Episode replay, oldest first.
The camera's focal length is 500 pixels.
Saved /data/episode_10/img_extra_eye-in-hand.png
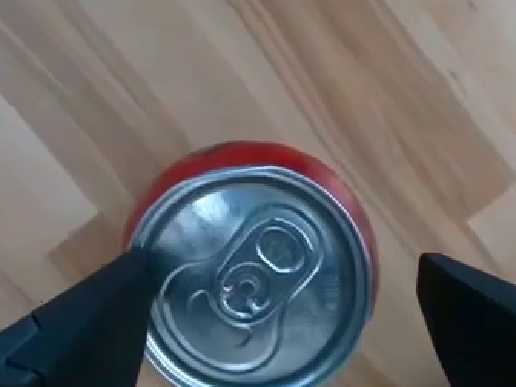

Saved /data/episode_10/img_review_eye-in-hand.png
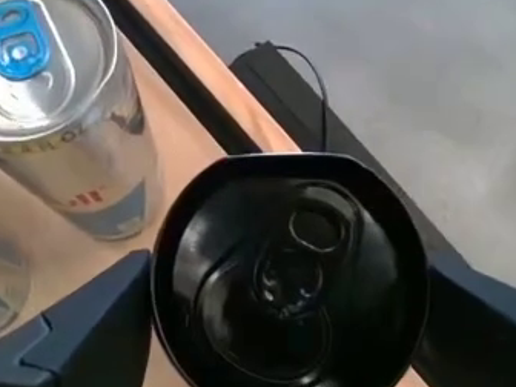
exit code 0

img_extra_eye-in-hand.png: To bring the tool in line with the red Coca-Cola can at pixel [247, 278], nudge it left.
